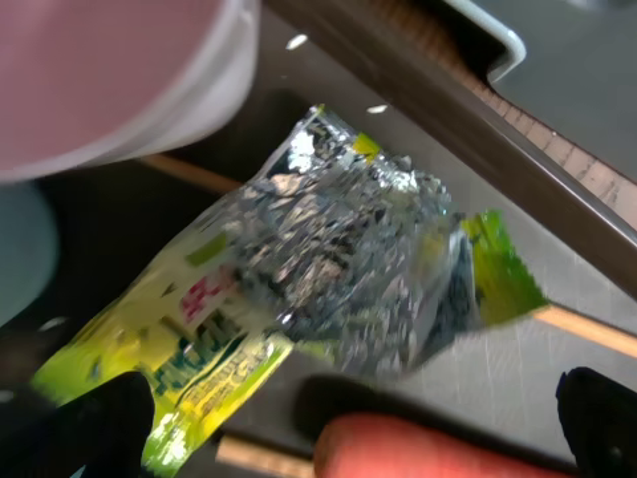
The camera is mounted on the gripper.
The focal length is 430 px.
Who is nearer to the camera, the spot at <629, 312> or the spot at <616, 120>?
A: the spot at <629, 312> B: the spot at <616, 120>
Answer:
B
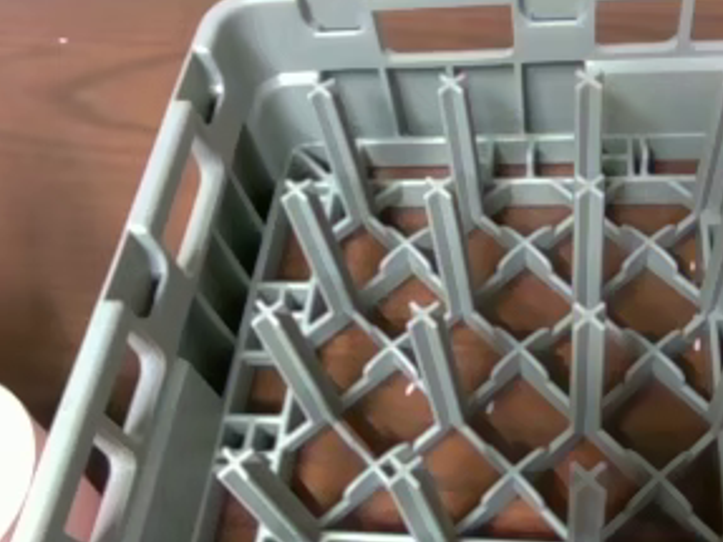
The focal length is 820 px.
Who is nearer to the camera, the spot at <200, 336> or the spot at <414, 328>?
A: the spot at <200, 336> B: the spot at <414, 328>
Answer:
B
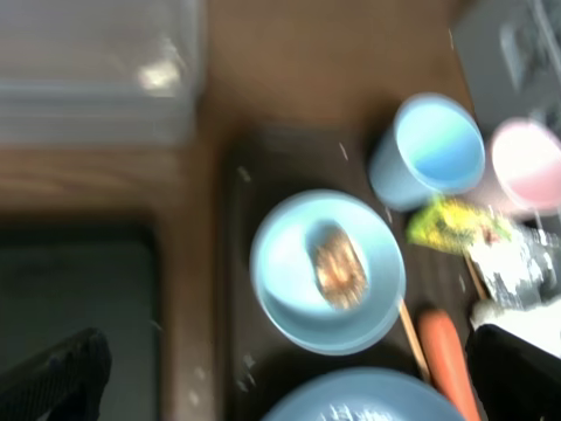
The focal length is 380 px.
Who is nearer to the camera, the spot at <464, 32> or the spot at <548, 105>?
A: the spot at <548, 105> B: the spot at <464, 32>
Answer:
A
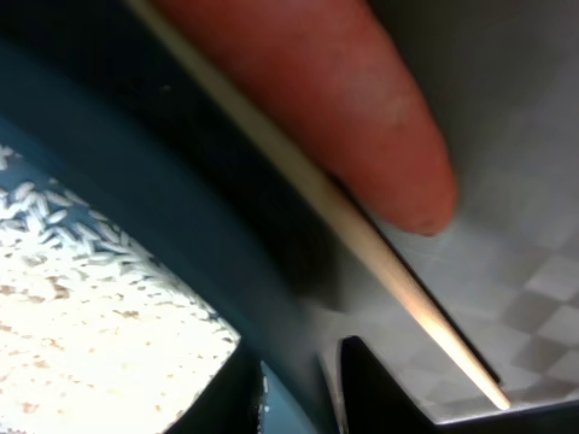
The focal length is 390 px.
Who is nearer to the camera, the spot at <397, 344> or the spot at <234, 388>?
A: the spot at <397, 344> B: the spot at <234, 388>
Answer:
B
